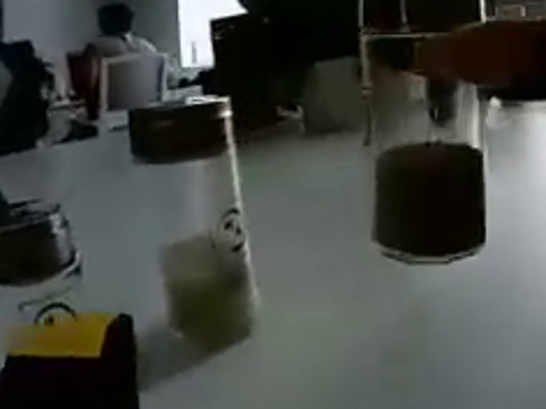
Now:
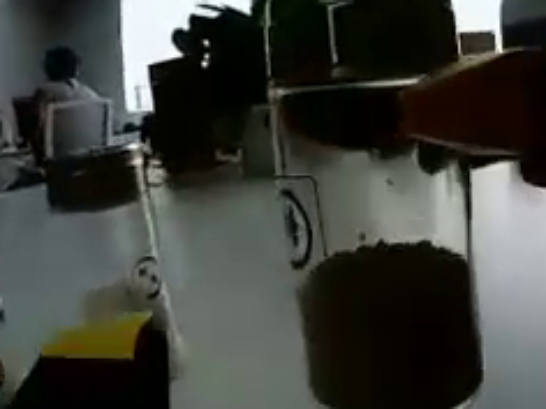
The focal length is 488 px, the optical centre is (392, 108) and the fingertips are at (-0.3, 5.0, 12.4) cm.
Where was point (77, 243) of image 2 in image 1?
[152, 196]
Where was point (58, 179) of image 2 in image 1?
[140, 131]
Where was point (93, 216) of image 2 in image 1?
[172, 168]
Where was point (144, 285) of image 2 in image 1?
[229, 238]
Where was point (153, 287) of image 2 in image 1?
[238, 240]
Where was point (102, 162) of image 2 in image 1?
[187, 114]
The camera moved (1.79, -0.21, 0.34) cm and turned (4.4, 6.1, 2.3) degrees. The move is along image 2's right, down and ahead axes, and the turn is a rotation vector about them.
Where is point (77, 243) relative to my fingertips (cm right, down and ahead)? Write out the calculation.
In image 1: (152, 196)
Lens distortion: too large to triangulate
Depth by eye: about 18.4 cm
Right of the camera: about -14.5 cm
Down from the camera: about 6.2 cm
Offset = (right, down, depth) - fingertips = (-14.5, 6.2, 18.4) - (-0.3, 5.0, 12.4) = (-14.2, 1.2, 6.0) cm
Is that point where the fingertips would close? no
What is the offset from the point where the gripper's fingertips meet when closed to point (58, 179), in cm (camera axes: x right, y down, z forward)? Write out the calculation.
In image 1: (140, 131)
Lens distortion: too large to triangulate
Depth by eye: about 18.5 cm
Right of the camera: about -15.4 cm
Down from the camera: about 3.3 cm
Offset = (right, down, depth) - fingertips = (-15.4, 3.3, 18.5) - (-0.3, 5.0, 12.4) = (-15.1, -1.7, 6.1) cm
Is that point where the fingertips would close? no
